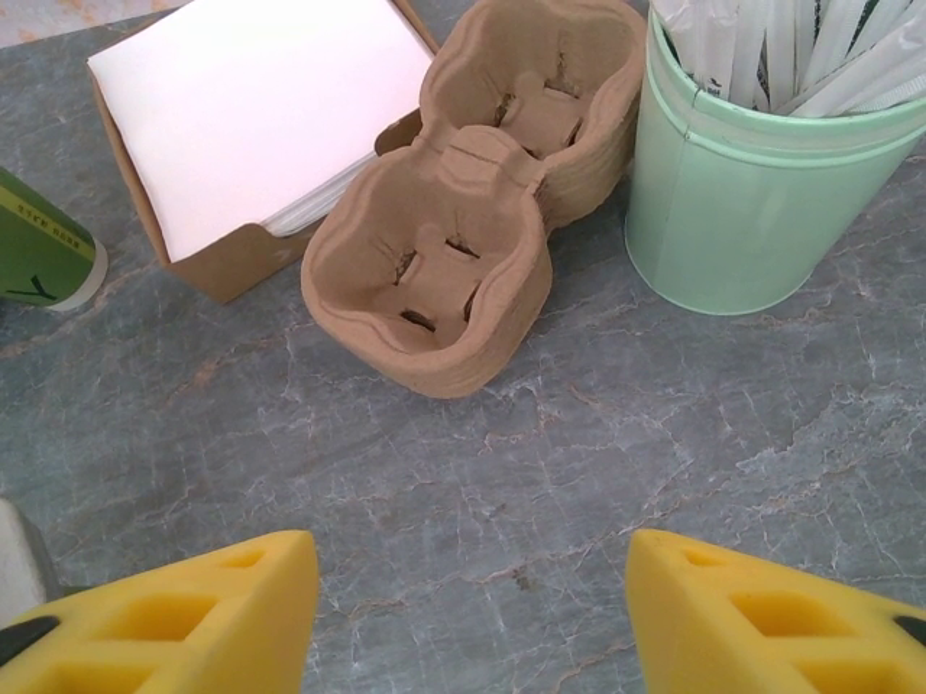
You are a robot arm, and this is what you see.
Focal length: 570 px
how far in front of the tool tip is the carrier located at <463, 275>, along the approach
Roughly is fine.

21 centimetres

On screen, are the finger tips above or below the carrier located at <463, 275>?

below

